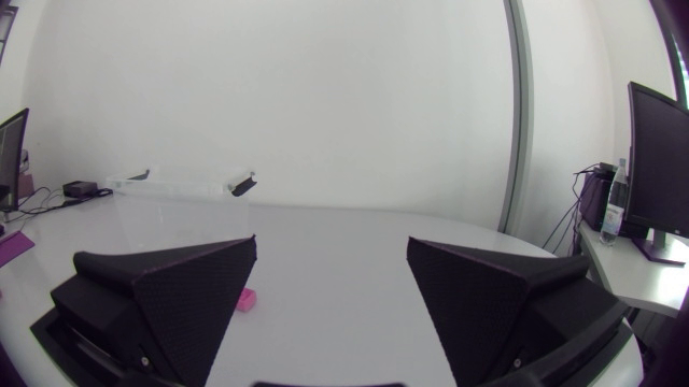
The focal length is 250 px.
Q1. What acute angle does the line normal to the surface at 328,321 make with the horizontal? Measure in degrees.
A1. 90 deg.

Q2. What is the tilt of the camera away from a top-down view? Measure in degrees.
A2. 75 deg.

